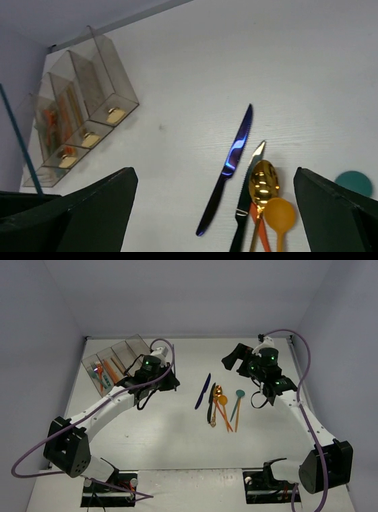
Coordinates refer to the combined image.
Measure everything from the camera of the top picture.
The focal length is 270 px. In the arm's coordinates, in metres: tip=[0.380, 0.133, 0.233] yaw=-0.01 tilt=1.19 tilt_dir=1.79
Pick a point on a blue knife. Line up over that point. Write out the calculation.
Blue knife: at (229, 161)
Where the gripper would land: (304, 193)
Offset right in the picture ~ -0.106 m
Offset up in the picture ~ 0.051 m
Picture right, in the arm's axes = (cos(yaw), sin(yaw)) = (cos(-0.01), sin(-0.01)) = (1.000, -0.010)
Picture up, in the arm's axes = (-sin(yaw), cos(yaw)) = (0.010, 1.000)
Move = offset right * picture right + offset up * picture up = -0.106 * (1.000, -0.010) + 0.051 * (0.010, 1.000) = (-0.105, 0.052) m
New position = tip + move = (0.380, 0.133) + (-0.105, 0.052) = (0.275, 0.185) m
Distance to move = sqrt((-0.105)**2 + 0.052**2) = 0.117 m
Lined up to begin with (within 0.02 m)? 0.117 >= 0.02, so no
